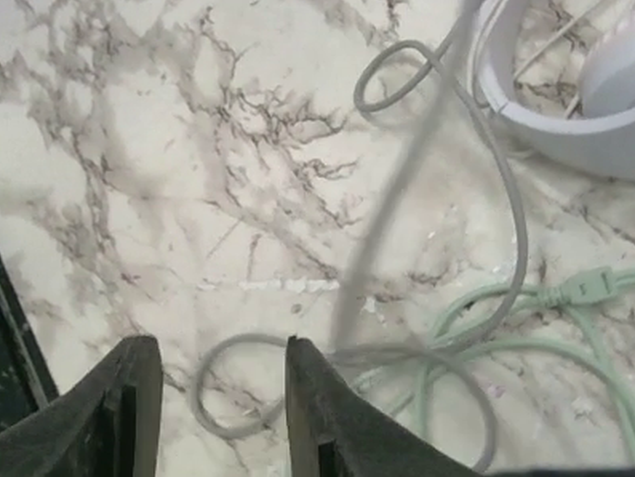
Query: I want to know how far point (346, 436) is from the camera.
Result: 8.9 cm
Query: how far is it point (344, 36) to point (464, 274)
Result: 16.0 cm
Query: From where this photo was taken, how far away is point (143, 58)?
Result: 46.9 cm
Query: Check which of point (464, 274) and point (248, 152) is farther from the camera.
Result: point (248, 152)
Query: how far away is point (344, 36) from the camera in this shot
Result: 39.9 cm
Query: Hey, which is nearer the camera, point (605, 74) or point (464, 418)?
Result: point (605, 74)
